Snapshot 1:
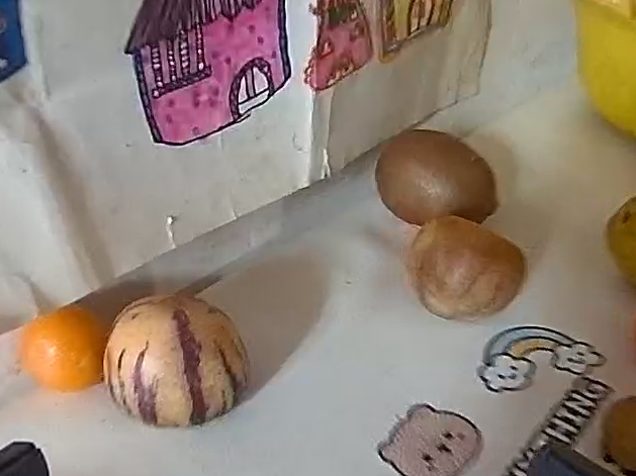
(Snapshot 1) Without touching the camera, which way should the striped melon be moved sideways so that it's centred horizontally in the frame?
right
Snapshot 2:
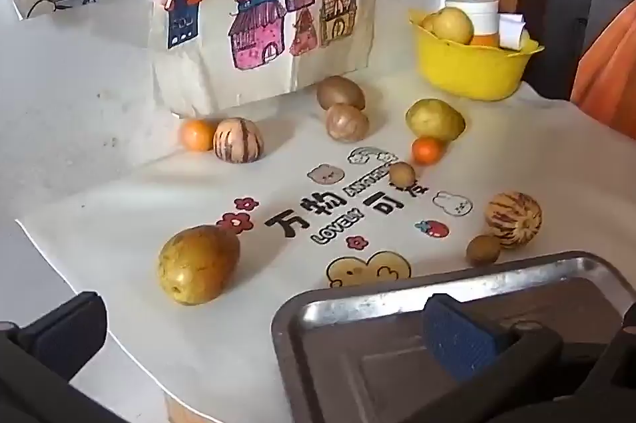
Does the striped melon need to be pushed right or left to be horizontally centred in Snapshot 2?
left
